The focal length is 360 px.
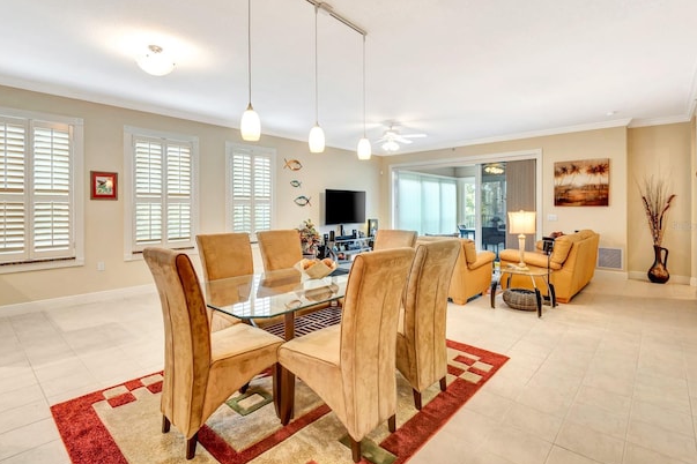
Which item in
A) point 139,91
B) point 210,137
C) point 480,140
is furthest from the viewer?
point 480,140

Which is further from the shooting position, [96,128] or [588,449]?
[96,128]

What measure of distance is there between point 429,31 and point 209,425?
10.5 ft

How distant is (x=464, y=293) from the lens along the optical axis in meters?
4.52

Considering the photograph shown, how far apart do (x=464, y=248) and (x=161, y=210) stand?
13.9 feet

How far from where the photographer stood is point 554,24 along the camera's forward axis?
273 centimetres

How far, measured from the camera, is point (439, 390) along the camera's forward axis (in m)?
2.46

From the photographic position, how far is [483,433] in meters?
2.01

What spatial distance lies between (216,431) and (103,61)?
11.6 ft

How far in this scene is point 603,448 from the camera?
189 cm

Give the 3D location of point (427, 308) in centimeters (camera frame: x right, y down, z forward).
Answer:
(49, 48, 223)

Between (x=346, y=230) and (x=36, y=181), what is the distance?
17.6 ft

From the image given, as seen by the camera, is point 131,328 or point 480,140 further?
point 480,140

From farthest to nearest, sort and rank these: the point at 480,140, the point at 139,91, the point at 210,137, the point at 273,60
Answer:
the point at 480,140 → the point at 210,137 → the point at 139,91 → the point at 273,60

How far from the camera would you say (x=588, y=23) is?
2.72 m

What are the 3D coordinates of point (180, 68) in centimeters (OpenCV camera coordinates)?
(-171, -167, 361)

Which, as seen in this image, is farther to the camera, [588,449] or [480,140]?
[480,140]

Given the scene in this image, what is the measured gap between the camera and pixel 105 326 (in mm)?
3762

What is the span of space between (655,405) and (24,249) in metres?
5.99

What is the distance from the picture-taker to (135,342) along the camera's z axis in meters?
3.34

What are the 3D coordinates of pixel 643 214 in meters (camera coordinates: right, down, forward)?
(4.83, -0.30, 5.88)

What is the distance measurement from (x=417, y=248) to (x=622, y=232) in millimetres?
5381

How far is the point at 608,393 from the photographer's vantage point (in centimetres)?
243
